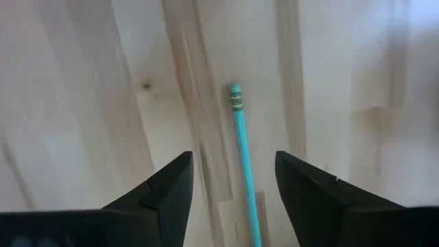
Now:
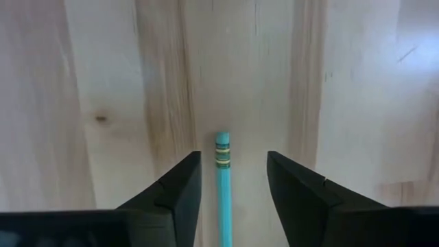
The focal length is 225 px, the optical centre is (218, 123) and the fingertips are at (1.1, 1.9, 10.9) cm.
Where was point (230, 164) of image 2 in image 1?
[243, 107]
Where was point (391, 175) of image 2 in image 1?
[361, 104]
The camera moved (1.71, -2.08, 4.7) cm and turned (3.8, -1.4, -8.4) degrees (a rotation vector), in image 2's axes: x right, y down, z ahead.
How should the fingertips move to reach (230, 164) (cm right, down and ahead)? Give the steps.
Same point in image 1: (243, 107)
Lens distortion: small
Corrected for the turn = (243, 107) rotated by (-3.8, 1.4, 8.4) degrees = (249, 126)
Parallax in y = 126 - 164 = -38 px
Pixels from centre = 126 - 123 = 3 px
Depth = (focal length · move down - pixels from centre · move ahead) / parallax = (225 · (-2.08) - 3 · 4.7) / (-38) = (-468 - 14.1) / (-38) = -482.1 / (-38) = 12.7 cm
Right of the camera = (x - centre x) · depth / focal length = (230 - 218) · 12.7 / 225 = 0.7 cm
Down from the camera = (y - centre y) · depth / focal length = (164 - 123) · 12.7 / 225 = 2.3 cm
From the fingertips = (right, down, depth) - fingertips = (0.7, 2.3, 12.7) - (1.1, 1.9, 10.9) = (-0.4, 0.4, 1.8) cm
Between the fingers? no
